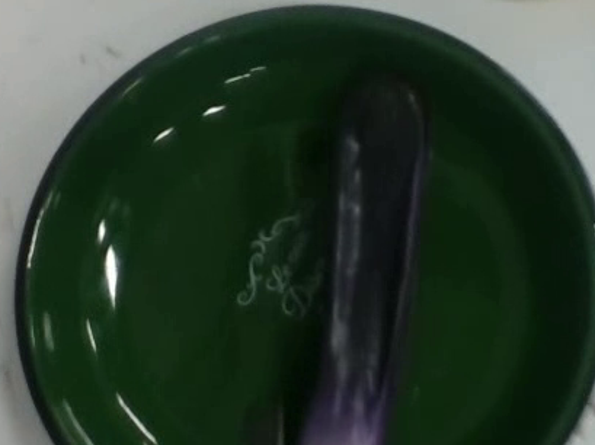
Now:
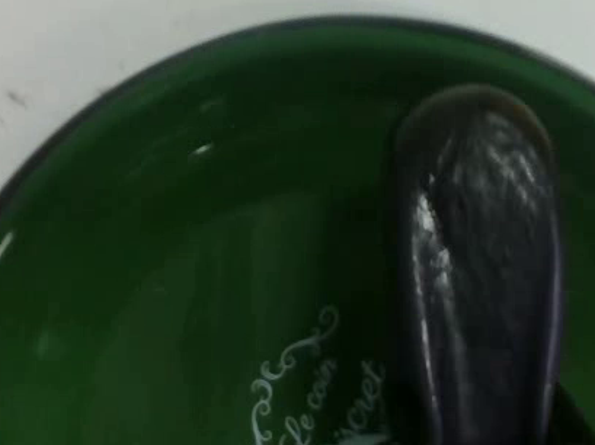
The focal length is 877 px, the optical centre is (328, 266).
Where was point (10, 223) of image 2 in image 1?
[105, 116]
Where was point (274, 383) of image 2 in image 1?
[266, 243]
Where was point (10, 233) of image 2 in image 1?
[104, 122]
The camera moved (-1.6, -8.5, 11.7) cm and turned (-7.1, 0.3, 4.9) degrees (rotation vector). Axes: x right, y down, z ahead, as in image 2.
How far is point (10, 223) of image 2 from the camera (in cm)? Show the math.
Match in image 1: (105, 116)
Lens distortion: small
With the camera's turn undone = (105, 116) rotated by (7.1, -0.3, -4.9) degrees = (77, 22)
Parallax in y = 22 - 223 = -201 px
Pixels from centre = 22 - 266 = -244 px
Depth = (focal length * move down - pixels from centre * move ahead) / parallax = (877 * (-8.5) - (-244) * 11.7) / (-201) = (-7454.5 - (-2854.8)) / (-201) = -4599.7 / (-201) = 22.9 cm
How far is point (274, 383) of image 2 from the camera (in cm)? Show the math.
Match in image 1: (266, 243)
Lens distortion: small
With the camera's turn undone = (266, 243) rotated by (7.1, -0.3, -4.9) degrees = (254, 139)
Parallax in y = 139 - 383 = -244 px
Pixels from centre = 139 - 266 = -127 px
Depth = (focal length * move down - pixels from centre * move ahead) / parallax = (877 * (-8.5) - (-127) * 11.7) / (-244) = (-7454.5 - (-1485.9)) / (-244) = -5968.6 / (-244) = 24.5 cm
